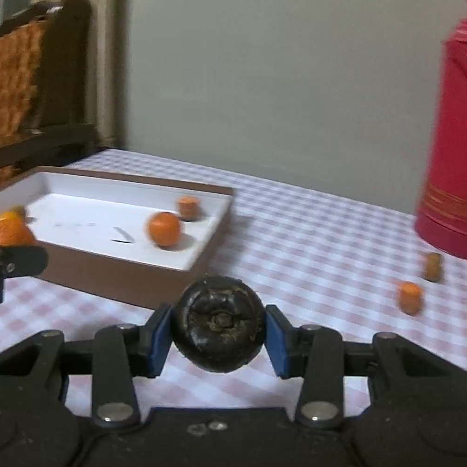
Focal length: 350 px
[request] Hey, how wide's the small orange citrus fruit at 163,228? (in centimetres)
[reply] Approx. 3.6 cm.
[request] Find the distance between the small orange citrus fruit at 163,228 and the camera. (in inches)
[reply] Approx. 14.9 in.
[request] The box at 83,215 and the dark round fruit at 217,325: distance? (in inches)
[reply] Approx. 15.0 in.
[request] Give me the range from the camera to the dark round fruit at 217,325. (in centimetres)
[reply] Approx. 12.8 cm.
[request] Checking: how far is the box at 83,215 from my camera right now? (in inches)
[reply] Approx. 17.9 in.
